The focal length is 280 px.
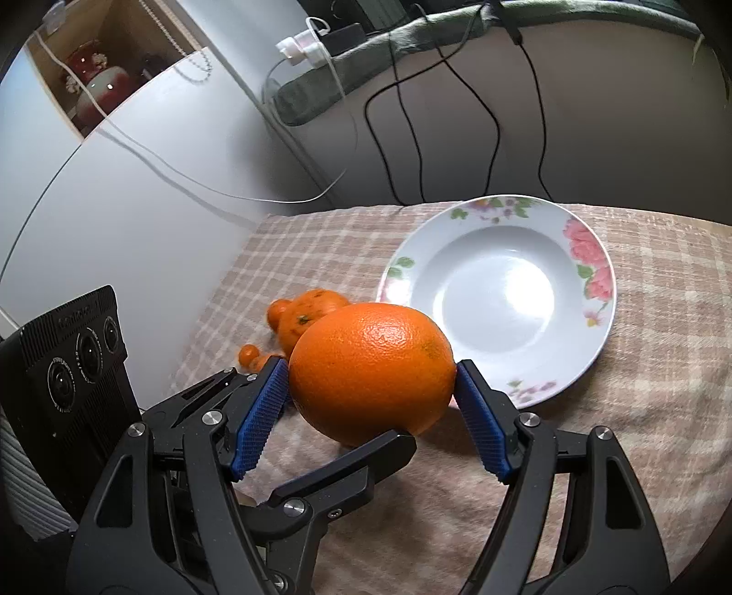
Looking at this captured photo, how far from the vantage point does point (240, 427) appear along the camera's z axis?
70 mm

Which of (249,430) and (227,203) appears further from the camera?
(227,203)

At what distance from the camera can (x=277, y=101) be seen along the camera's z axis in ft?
1.423

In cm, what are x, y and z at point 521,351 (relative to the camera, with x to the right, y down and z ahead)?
(10.2, 4.1, 16.5)

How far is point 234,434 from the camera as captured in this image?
0.067 metres

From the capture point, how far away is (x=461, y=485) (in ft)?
0.450

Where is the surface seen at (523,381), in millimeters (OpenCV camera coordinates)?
(91, 54, 141)

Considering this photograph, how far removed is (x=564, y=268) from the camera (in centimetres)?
17.1

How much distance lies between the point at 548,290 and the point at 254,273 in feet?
1.318

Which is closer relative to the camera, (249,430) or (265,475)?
(249,430)

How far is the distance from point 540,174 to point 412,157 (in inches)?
8.27

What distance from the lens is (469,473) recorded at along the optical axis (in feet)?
0.462

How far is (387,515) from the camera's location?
14.3 cm

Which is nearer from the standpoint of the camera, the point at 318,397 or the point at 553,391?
the point at 318,397

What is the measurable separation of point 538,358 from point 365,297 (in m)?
0.171

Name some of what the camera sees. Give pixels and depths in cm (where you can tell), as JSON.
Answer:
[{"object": "flowered white plate", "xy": [499, 293], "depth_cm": 20.0}, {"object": "large smooth orange", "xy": [373, 366], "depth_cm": 9.4}, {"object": "white cabinet", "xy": [115, 192]}]

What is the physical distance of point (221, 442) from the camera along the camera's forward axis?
0.065 metres

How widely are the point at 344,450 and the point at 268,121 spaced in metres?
0.601
